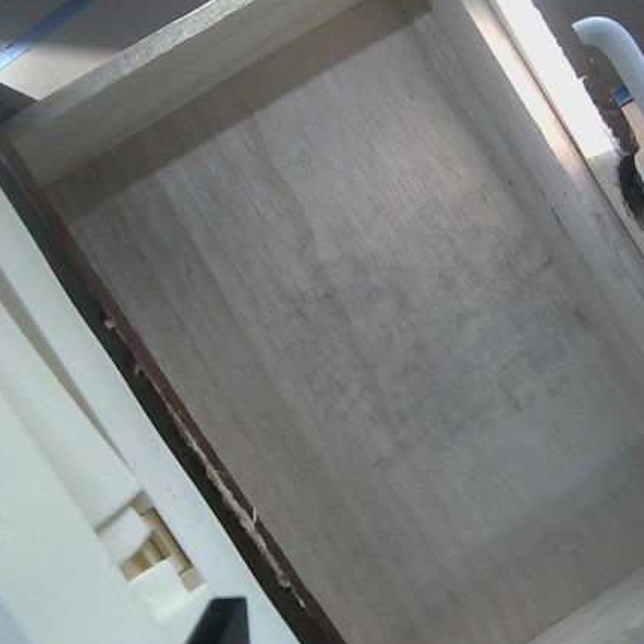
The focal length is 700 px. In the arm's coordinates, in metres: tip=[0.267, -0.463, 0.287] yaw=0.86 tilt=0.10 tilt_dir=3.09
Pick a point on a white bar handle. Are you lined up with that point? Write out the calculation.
White bar handle: at (602, 32)
Going straight down, the gripper lands at: (456, 465)
Offset right in the image ≈ 0.064 m
Offset up in the image ≈ 0.187 m
Image right, in the arm's axes = (cos(yaw), sin(yaw)) = (cos(0.86), sin(0.86)) = (0.652, 0.758)
Image up, in the arm's axes = (-sin(yaw), cos(yaw)) = (-0.758, 0.652)
Move = offset right × image right + offset up × image up = 0.064 × (0.652, 0.758) + 0.187 × (-0.758, 0.652) = (-0.100, 0.170) m
Target = tip + move = (0.267, -0.463) + (-0.100, 0.170) = (0.167, -0.293) m
Distance to move = √((-0.100)² + 0.170²) = 0.197 m
Lined up (within 0.02 m)? 0.197 ≥ 0.02, so no
